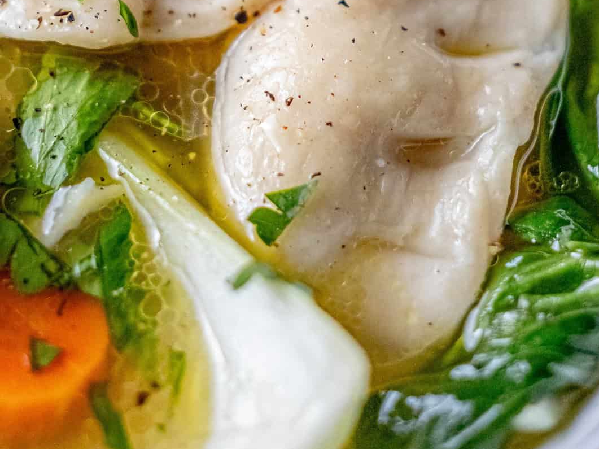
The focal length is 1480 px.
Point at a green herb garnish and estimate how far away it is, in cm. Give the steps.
Position in the image: (123, 286)
Edge pixels: (115, 209), (143, 360)
Apparent span = sqrt((143 - 115)^2 + (360 - 209)^2) = 154 px
Physical span: about 1.9 cm
Depth = focal length * physical span / apparent span = 1480 * 1.9 / 154 = 18.3 cm
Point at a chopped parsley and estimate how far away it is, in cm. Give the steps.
Position in the image: (65, 116)
Edge pixels: (20, 184), (103, 62)
Apparent span = sqrt((103 - 20)^2 + (184 - 62)^2) = 148 px
Physical span: about 1.9 cm
Depth = focal length * physical span / apparent span = 1480 * 1.9 / 148 = 19.0 cm
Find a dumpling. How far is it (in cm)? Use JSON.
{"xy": [391, 95], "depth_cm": 18.9}
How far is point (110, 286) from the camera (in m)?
0.184
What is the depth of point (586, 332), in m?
0.182
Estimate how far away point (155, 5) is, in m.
0.199
